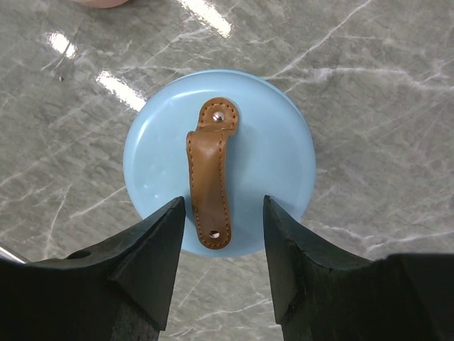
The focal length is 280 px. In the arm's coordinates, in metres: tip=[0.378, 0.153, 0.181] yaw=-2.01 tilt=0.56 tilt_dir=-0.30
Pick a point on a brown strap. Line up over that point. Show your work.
Brown strap: at (218, 117)
Going straight down, the gripper lands at: (222, 203)
Error right in the image ≈ -0.002 m
Error up in the image ≈ 0.046 m
Image right, in the arm's axes = (cos(yaw), sin(yaw)) = (cos(-2.01), sin(-2.01)) = (-0.425, -0.905)
Image up, in the arm's axes = (-sin(yaw), cos(yaw)) = (0.905, -0.425)
Move = error right * image right + error up * image up = -0.002 * (-0.425, -0.905) + 0.046 * (0.905, -0.425) = (0.042, -0.018) m
New position = tip + move = (0.378, 0.153) + (0.042, -0.018) = (0.420, 0.135) m
Length of the move = sqrt(0.042^2 + (-0.018)^2) = 0.046 m
Lined up before the move (within 0.02 m)? 0.046 >= 0.02, so no
